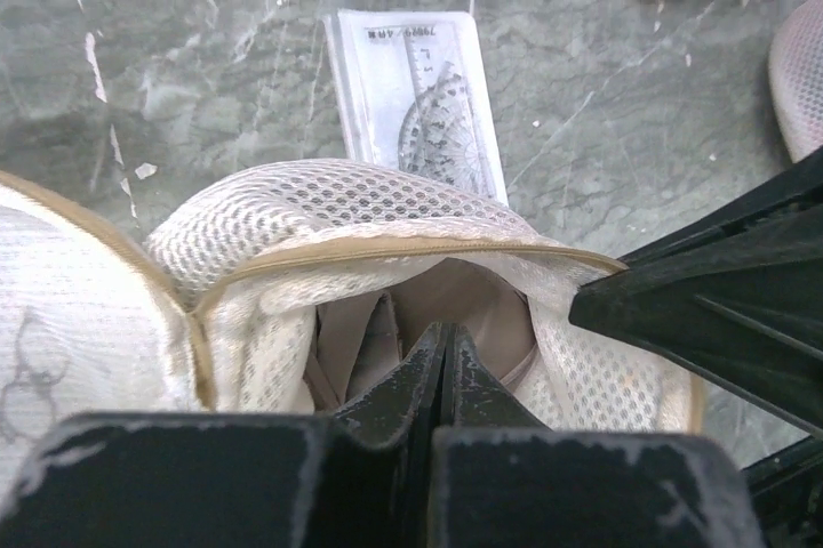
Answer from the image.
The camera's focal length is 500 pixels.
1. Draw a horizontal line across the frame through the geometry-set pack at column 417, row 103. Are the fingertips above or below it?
below
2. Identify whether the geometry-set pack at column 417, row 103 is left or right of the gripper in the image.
left
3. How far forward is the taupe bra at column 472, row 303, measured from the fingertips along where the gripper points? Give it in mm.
around 36 millimetres
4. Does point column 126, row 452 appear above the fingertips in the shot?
no
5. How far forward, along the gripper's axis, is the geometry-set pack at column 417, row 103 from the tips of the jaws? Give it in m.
around 0.157 metres
